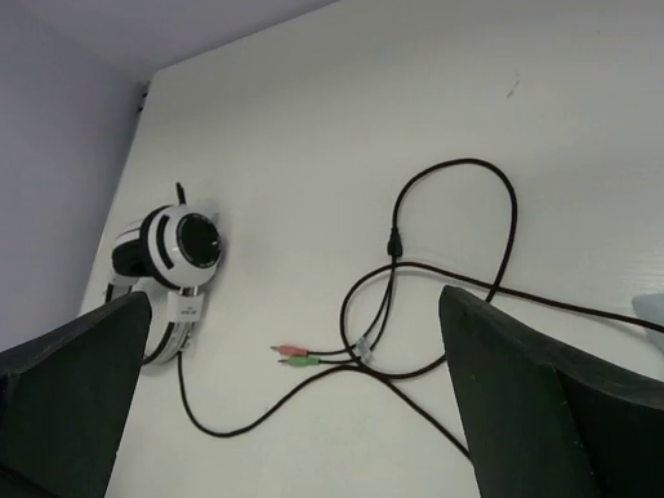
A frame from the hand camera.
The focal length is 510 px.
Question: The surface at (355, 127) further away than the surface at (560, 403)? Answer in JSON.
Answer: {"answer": true}

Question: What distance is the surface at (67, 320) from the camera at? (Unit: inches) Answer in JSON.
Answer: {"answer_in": 32.9}

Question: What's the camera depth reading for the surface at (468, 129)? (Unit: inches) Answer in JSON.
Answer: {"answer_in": 18.6}

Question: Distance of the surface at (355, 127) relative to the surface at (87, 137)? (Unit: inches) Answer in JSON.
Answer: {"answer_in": 21.5}

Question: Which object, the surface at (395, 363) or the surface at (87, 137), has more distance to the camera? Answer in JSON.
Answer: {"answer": "surface at (87, 137)"}

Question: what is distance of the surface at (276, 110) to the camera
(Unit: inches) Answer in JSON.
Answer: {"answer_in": 25.5}

